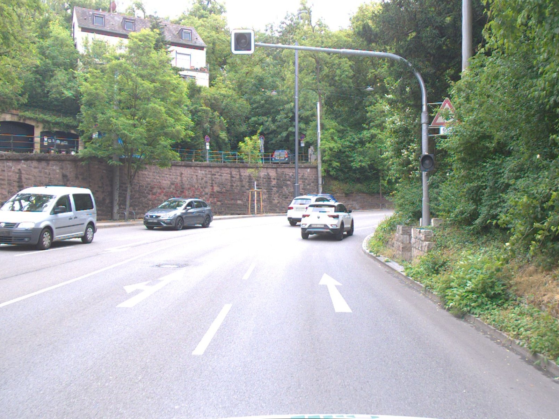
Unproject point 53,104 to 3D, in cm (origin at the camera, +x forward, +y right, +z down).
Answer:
(4659, -1830, -815)

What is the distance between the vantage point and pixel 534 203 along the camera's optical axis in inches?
295

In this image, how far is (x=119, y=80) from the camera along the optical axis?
106ft

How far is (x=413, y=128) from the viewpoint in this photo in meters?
18.0

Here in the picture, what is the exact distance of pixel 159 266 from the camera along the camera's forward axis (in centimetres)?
1427

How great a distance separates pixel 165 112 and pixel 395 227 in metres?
17.2

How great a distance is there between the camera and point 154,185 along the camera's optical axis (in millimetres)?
37940

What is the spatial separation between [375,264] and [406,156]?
5052 millimetres

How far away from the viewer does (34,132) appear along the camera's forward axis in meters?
42.8

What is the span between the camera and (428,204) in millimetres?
14896

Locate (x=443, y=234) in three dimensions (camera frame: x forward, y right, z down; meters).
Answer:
(13.25, 3.90, 0.57)

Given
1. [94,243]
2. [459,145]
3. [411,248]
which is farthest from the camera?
[94,243]

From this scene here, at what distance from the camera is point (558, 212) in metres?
7.32

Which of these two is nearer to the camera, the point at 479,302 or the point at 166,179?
the point at 479,302

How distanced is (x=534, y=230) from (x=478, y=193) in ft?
11.7

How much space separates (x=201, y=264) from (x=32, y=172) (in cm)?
1838

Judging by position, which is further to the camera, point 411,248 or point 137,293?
point 411,248

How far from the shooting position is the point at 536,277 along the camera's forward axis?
7611 mm

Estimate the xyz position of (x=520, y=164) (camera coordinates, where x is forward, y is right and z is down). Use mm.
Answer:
(9199, 3995, -706)

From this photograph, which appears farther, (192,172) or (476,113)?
(192,172)

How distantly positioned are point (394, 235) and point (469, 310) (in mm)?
9889

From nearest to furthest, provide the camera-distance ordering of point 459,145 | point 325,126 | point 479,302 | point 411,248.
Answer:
point 479,302, point 459,145, point 411,248, point 325,126

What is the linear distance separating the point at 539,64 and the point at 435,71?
7.42m
